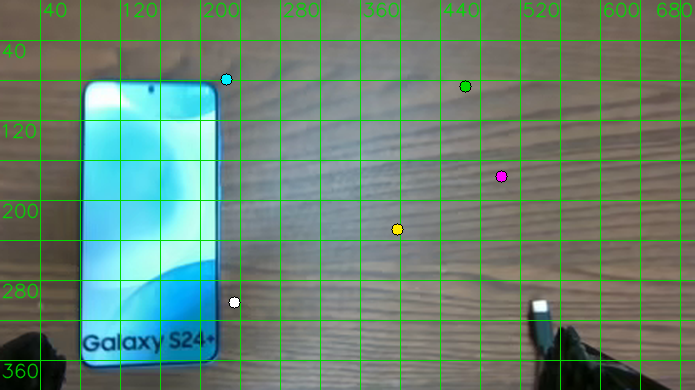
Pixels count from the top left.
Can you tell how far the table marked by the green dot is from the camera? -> 33.2 centimetres
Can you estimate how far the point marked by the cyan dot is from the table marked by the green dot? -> 15.0 centimetres
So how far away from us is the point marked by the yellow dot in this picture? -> 31.8 centimetres
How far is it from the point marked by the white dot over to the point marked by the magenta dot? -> 18.3 centimetres
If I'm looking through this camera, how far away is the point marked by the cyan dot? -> 29.8 centimetres
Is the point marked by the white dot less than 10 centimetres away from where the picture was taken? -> nope
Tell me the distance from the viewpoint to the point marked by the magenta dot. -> 33.5 centimetres
